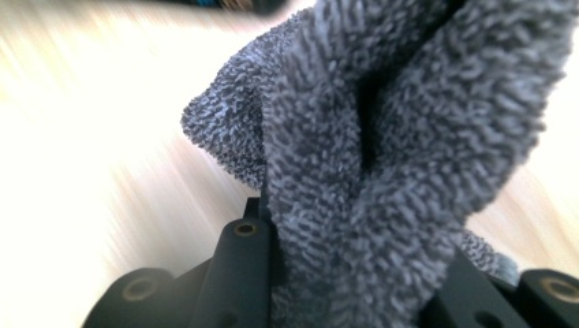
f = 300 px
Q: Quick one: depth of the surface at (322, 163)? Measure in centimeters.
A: The surface at (322, 163) lies at roughly 7.0 cm from the camera.
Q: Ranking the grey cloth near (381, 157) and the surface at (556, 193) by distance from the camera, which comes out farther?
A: Between the surface at (556, 193) and the grey cloth near (381, 157), the one that lies farther from the camera is the surface at (556, 193).
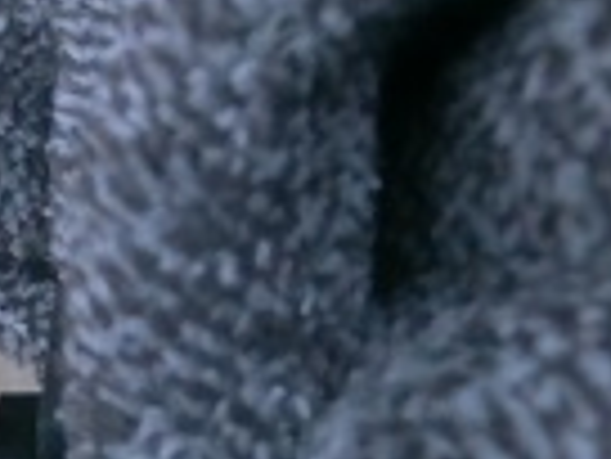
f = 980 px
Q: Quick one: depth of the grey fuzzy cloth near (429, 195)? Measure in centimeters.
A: The grey fuzzy cloth near (429, 195) lies at roughly 7.1 cm from the camera.
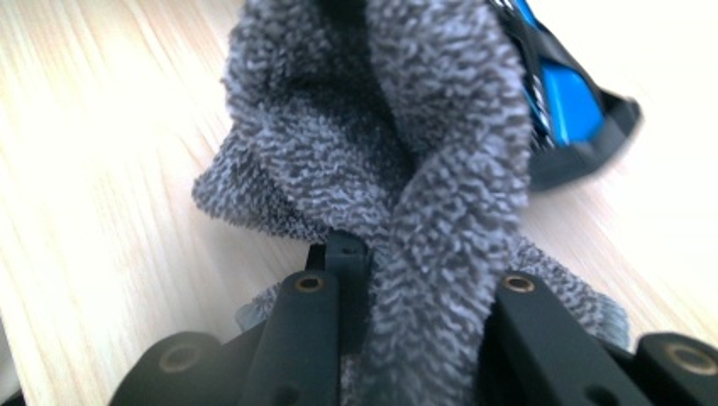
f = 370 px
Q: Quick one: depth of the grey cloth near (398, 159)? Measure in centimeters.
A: The grey cloth near (398, 159) lies at roughly 9.3 cm from the camera.
